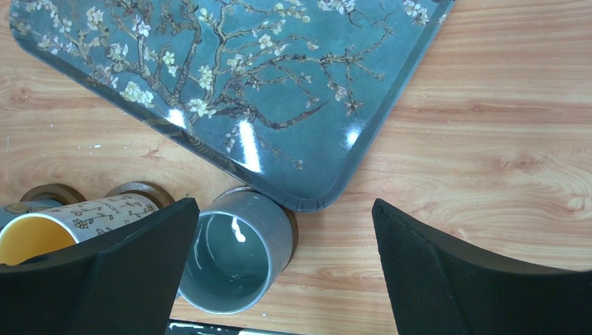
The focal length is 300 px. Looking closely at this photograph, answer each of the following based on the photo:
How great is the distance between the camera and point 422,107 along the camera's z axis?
12.07 inches

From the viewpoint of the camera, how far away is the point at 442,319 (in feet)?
0.270

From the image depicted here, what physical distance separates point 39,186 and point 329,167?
36.6 centimetres

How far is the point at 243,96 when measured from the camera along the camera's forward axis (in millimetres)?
329

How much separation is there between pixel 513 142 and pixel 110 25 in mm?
459

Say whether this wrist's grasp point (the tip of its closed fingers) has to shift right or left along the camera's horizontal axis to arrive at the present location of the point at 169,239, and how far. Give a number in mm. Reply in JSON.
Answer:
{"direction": "left", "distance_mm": 42}

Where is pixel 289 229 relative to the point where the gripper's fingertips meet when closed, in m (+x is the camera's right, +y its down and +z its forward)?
(0.002, 0.047, 0.165)

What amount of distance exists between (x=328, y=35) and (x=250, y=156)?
15.2 cm

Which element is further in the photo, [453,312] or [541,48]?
[541,48]

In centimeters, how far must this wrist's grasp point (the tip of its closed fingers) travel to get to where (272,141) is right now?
18.5

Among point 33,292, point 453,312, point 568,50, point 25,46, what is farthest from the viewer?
point 25,46

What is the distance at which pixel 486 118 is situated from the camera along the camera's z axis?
29.8cm

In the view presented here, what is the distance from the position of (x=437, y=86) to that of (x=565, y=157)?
0.139 m

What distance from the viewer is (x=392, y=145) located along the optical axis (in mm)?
313

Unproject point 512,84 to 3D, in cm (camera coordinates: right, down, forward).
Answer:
(21.5, -7.9, 29.3)

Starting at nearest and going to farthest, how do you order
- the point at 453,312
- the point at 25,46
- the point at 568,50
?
the point at 453,312 → the point at 568,50 → the point at 25,46

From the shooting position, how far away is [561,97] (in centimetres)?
28.7

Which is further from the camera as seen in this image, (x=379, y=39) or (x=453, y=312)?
(x=379, y=39)

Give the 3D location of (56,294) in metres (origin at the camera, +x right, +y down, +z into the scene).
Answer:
(-0.048, 0.026, 0.060)

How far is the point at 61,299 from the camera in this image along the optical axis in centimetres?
6.2

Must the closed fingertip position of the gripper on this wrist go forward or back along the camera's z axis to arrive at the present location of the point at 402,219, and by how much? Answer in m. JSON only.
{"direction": "back", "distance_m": 0.035}

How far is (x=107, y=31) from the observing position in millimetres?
351

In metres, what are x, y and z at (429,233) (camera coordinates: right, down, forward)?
(0.045, 0.023, 0.099)

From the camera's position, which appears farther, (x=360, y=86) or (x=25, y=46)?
(x=25, y=46)

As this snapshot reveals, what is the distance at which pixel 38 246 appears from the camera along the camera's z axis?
0.271 meters

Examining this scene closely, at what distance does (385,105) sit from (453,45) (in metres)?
0.090

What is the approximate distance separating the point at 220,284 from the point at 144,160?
0.573 feet
